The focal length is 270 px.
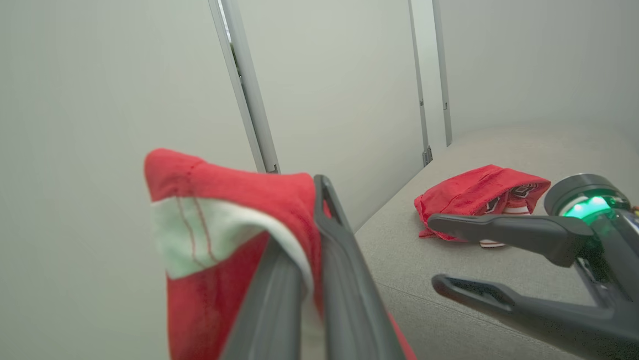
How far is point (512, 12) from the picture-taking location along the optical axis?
99.2 cm

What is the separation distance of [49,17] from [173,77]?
0.210m

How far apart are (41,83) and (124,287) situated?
1.271 feet

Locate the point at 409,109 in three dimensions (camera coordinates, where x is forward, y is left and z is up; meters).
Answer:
(1.402, -0.477, 0.374)

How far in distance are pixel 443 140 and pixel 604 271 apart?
4.801ft

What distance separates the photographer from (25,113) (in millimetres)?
391

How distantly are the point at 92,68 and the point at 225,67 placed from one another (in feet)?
0.876

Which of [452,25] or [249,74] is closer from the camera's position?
[249,74]

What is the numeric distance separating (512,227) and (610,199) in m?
0.065

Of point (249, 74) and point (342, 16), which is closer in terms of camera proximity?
point (249, 74)

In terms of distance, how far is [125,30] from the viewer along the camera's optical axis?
1.565 feet

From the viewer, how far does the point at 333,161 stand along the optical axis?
38.30 inches

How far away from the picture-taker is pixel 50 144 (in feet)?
1.372

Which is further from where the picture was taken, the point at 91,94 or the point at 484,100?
the point at 484,100

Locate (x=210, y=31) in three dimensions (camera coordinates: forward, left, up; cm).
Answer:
(59.9, 25.2, 34.5)

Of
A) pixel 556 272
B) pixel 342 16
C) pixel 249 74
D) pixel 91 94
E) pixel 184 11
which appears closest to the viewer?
pixel 556 272

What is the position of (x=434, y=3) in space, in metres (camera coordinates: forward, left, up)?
(1.181, -0.532, 0.813)

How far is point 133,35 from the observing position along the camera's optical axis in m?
0.488

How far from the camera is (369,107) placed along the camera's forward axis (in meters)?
1.116

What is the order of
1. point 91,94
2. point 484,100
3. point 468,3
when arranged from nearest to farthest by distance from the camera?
point 91,94
point 468,3
point 484,100

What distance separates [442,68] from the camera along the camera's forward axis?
4.176 feet

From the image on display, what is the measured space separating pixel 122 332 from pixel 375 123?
1057mm

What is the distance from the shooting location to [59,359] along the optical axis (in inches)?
17.55
